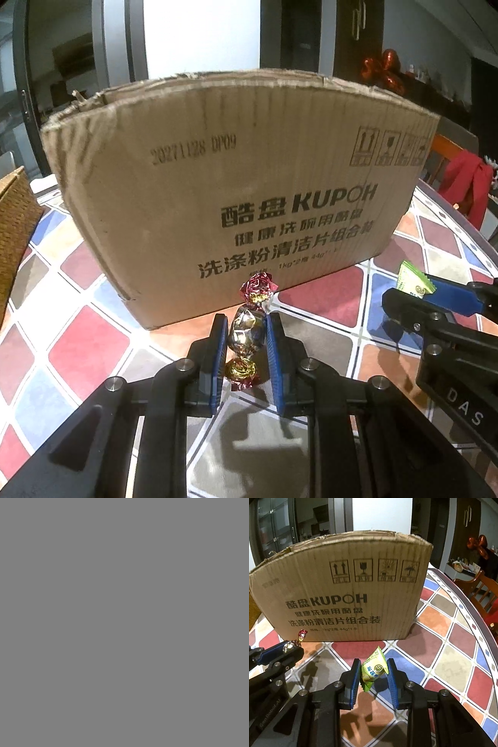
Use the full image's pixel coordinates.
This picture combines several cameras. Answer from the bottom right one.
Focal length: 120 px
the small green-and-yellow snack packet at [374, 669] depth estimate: 10.5cm
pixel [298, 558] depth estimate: 8.4cm
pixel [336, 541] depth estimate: 7.9cm
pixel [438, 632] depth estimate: 21.1cm
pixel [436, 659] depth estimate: 17.1cm
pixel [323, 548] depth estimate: 8.3cm
